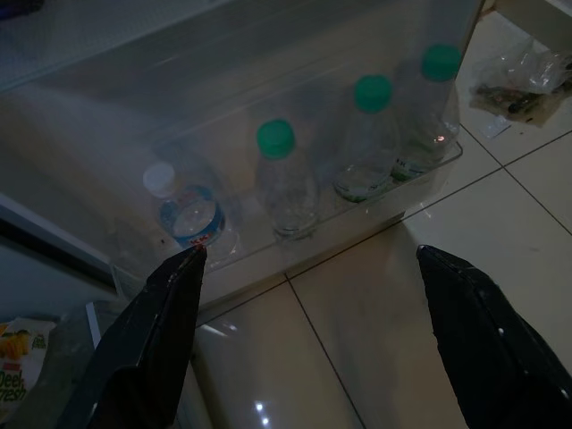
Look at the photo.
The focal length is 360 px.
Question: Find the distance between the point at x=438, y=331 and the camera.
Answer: 9.5 centimeters

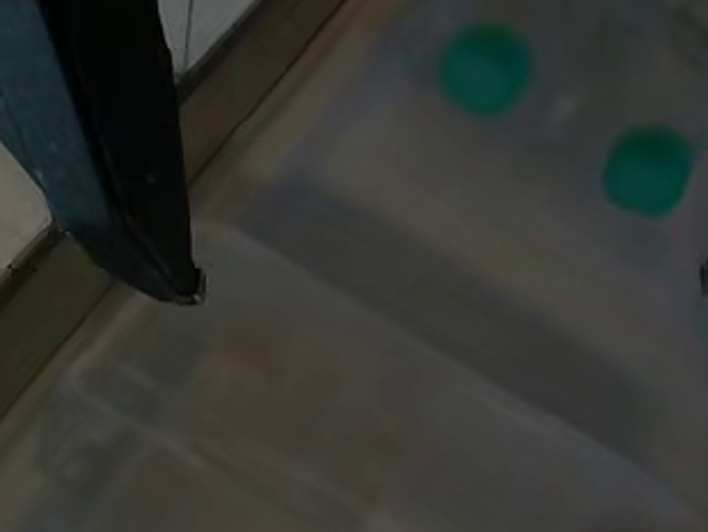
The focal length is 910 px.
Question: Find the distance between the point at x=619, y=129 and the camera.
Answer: 37.6 centimeters

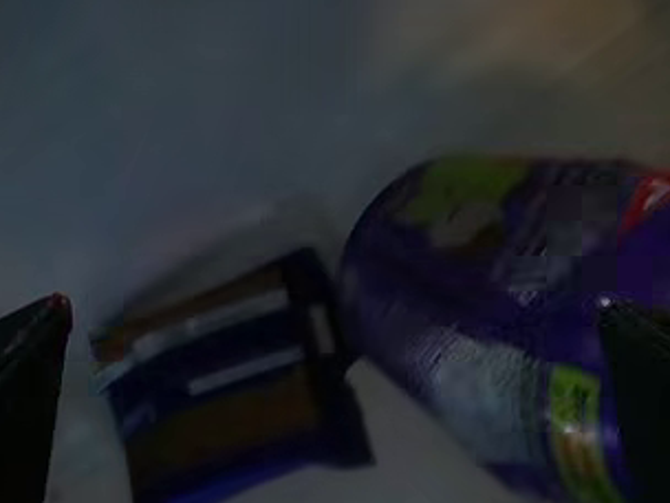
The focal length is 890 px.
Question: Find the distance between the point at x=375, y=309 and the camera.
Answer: 24.3 centimeters

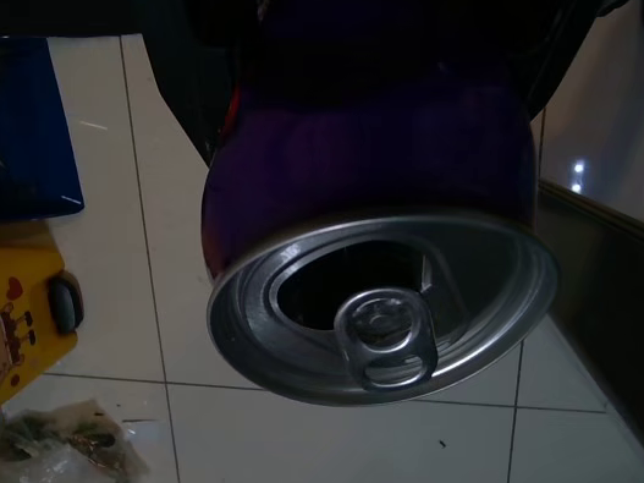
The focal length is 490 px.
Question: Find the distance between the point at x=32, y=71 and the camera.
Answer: 60.5 centimeters

